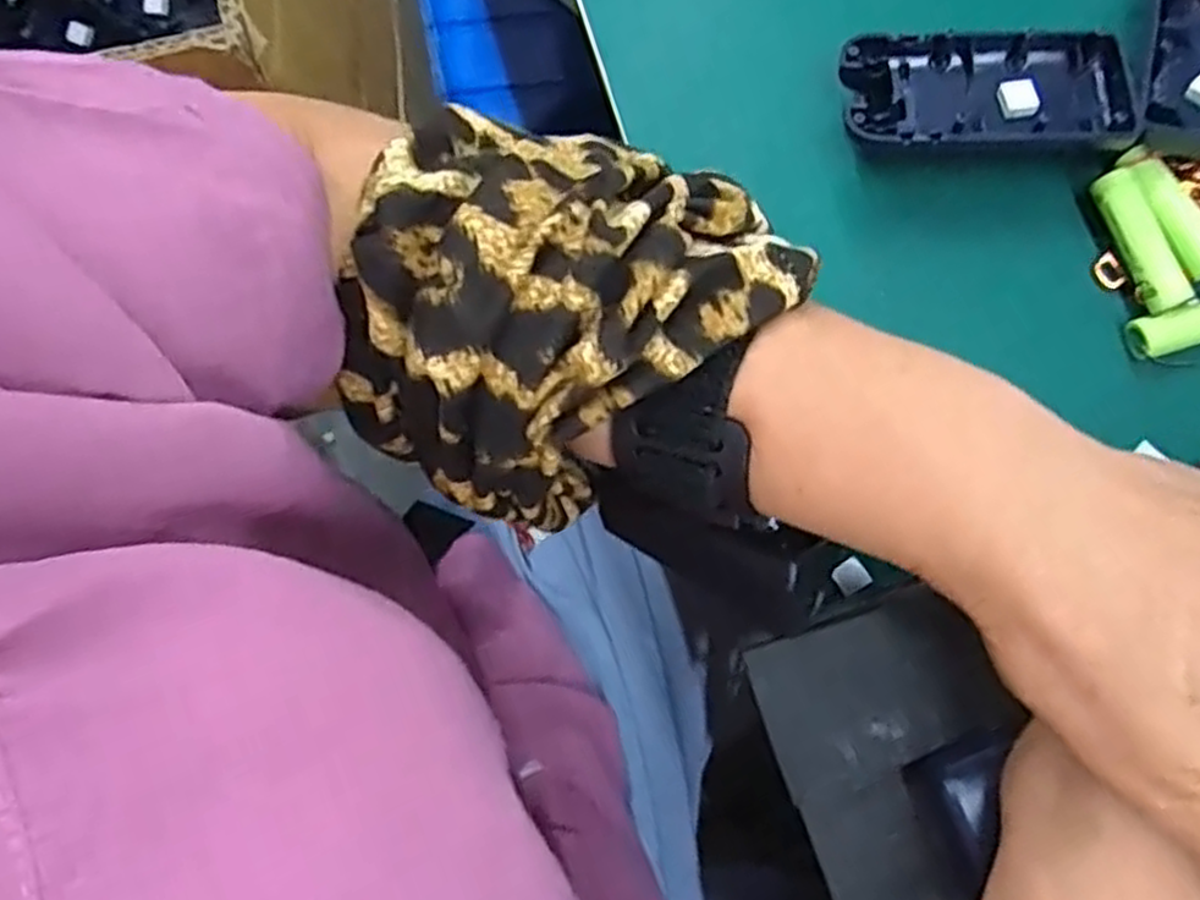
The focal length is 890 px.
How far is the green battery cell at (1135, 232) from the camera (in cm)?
30.4
